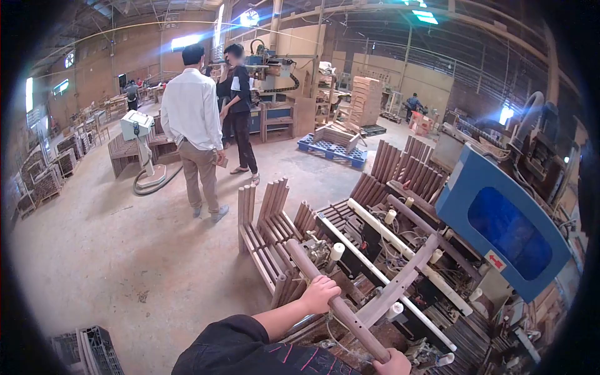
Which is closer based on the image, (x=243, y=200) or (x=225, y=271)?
(x=243, y=200)

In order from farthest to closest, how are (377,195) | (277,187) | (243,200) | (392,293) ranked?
(377,195) > (277,187) > (243,200) > (392,293)

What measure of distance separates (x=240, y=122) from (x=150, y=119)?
130.1cm

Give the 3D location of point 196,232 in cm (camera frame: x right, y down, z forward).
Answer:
(-100.8, 42.9, 164.3)

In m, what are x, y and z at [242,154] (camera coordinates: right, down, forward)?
(-0.722, -0.424, 2.325)

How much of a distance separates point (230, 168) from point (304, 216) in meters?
1.643

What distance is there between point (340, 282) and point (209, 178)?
1402 mm

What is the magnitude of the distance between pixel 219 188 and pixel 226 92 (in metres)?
1.221

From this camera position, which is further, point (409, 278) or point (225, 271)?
point (225, 271)

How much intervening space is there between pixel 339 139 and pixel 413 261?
2839mm

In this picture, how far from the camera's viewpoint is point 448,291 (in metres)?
0.531

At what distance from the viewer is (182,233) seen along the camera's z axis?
161.3 cm

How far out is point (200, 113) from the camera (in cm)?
117.0

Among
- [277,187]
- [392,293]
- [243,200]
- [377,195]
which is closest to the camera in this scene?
[392,293]

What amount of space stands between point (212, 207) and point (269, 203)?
716 mm

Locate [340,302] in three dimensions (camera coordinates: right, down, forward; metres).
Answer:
(0.119, 0.335, 0.483)

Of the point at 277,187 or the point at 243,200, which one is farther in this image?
the point at 277,187

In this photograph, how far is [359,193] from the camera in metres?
1.668

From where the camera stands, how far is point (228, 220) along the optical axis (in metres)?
1.847

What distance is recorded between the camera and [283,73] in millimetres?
3164

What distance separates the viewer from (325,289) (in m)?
0.491

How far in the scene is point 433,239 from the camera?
0.720m

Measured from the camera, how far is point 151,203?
6.248 feet
